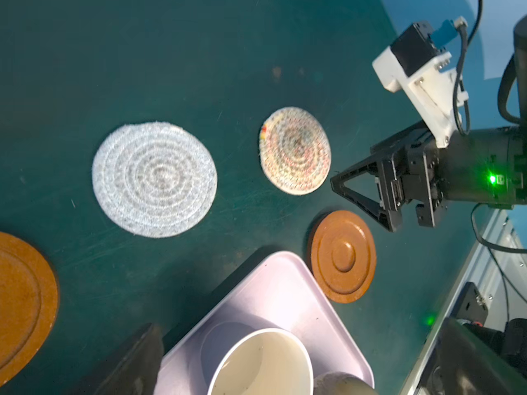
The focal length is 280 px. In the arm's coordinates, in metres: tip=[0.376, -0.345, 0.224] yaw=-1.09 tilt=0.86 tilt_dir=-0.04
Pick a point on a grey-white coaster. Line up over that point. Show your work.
Grey-white coaster: pixel (153, 167)
Spot straight below the gripper: (187, 275)
Gap right in the picture: about -0.041 m
Gap up in the picture: about 0.094 m
Picture right, in the arm's axes = (cos(yaw), sin(yaw)) = (cos(-1.09), sin(-1.09)) = (0.462, -0.887)
Picture up, in the arm's axes = (-sin(yaw), cos(yaw)) = (0.887, 0.462)
Move = gap right * picture right + gap up * picture up = -0.041 * (0.462, -0.887) + 0.094 * (0.887, 0.462) = (0.064, 0.080) m
Goal = tip + move = (0.376, -0.345) + (0.064, 0.080) = (0.440, -0.265) m
Length of the move = sqrt(0.064^2 + 0.080^2) = 0.102 m
Already lined up (within 0.02 m)? 0.102 >= 0.02, so no
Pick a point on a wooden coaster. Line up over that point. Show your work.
Wooden coaster: pixel (343, 256)
Spot straight below the gripper: (187, 275)
Gap right in the picture: about 0.191 m
Gap up in the picture: about 0.012 m
Picture right, in the arm's axes = (cos(yaw), sin(yaw)) = (cos(-1.09), sin(-1.09)) = (0.462, -0.887)
Picture up, in the arm's axes = (-sin(yaw), cos(yaw)) = (0.887, 0.462)
Move = gap right * picture right + gap up * picture up = 0.191 * (0.462, -0.887) + 0.012 * (0.887, 0.462) = (0.099, -0.164) m
Goal = tip + move = (0.376, -0.345) + (0.099, -0.164) = (0.475, -0.509) m
Length of the move = sqrt(0.099^2 + (-0.164)^2) = 0.192 m
Already lined up (within 0.02 m)? 0.192 >= 0.02, so no
